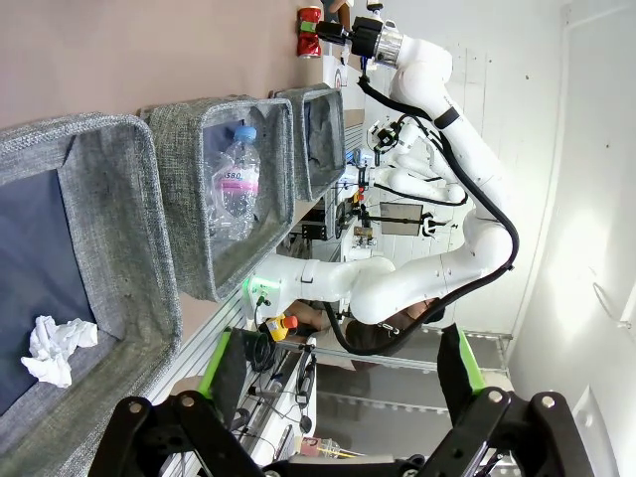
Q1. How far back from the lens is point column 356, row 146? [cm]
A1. 244.0

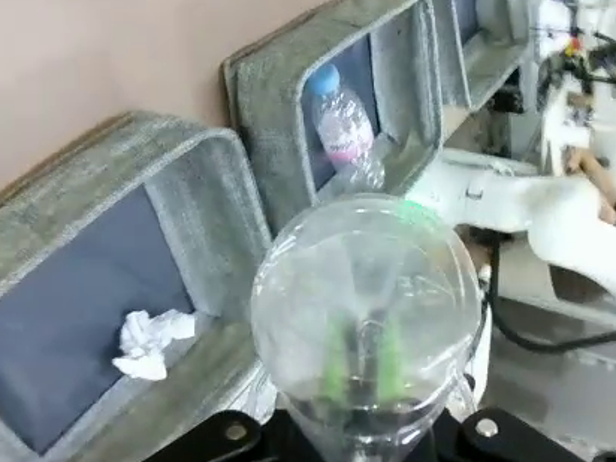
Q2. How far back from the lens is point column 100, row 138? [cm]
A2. 37.0

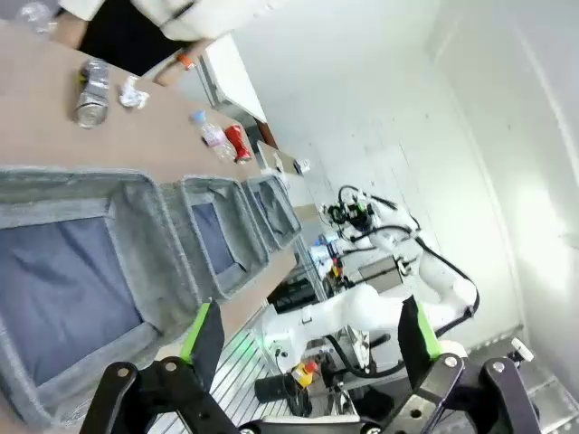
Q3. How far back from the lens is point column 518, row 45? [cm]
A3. 166.5

